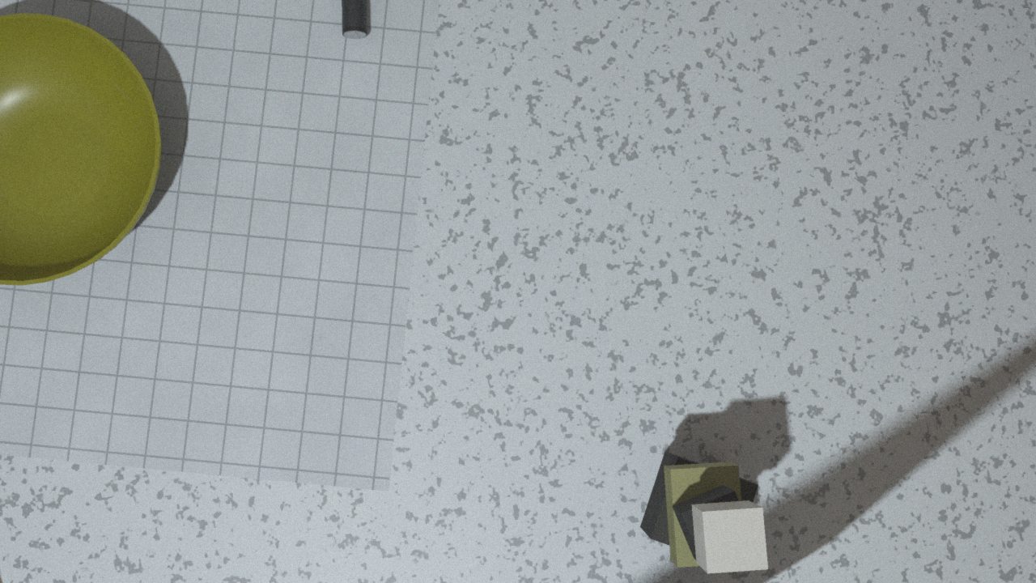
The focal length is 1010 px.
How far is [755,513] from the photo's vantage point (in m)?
0.566

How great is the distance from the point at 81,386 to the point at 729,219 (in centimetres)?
48.3

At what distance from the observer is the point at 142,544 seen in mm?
714

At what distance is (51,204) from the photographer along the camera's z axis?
732 millimetres

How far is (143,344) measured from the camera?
72.7 cm

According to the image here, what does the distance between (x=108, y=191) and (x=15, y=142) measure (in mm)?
78

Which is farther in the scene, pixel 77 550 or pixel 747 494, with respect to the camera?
pixel 77 550

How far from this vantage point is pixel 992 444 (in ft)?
2.370

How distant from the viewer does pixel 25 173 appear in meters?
0.734

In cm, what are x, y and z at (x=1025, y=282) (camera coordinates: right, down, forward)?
(36.8, -0.7, 73.3)

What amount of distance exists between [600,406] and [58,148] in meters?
0.435

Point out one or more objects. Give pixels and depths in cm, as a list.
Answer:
- cube (729, 537): 56.5 cm

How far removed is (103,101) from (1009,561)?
2.387 ft

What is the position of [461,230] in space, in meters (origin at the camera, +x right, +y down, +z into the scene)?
(-0.041, -0.044, 0.735)

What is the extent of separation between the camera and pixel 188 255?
2.404ft

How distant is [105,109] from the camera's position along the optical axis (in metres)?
0.735

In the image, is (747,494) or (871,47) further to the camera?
(871,47)
